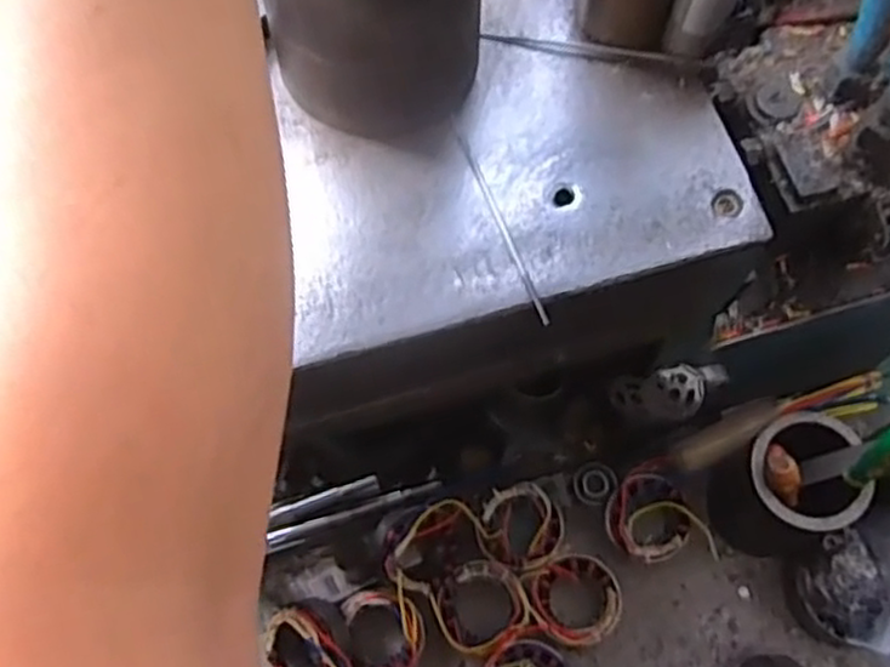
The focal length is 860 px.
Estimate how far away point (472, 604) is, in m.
0.84
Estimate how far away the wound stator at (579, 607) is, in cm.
86.4
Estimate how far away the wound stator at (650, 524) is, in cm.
89.5
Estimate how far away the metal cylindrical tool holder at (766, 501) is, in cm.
85.5
